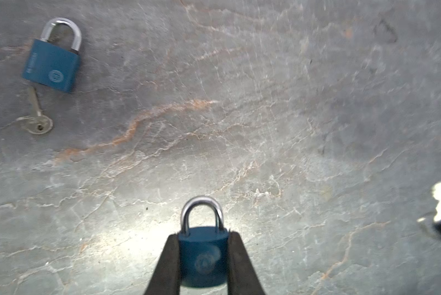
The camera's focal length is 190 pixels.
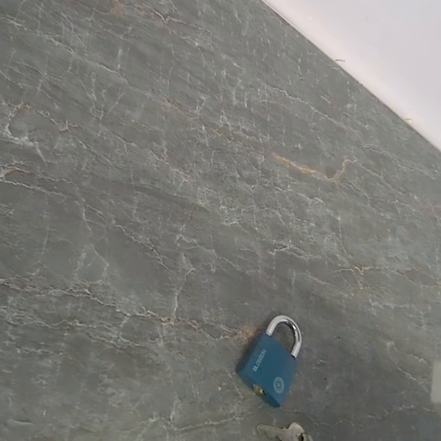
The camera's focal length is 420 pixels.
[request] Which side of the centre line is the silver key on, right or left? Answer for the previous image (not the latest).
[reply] left
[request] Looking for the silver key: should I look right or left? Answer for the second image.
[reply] right
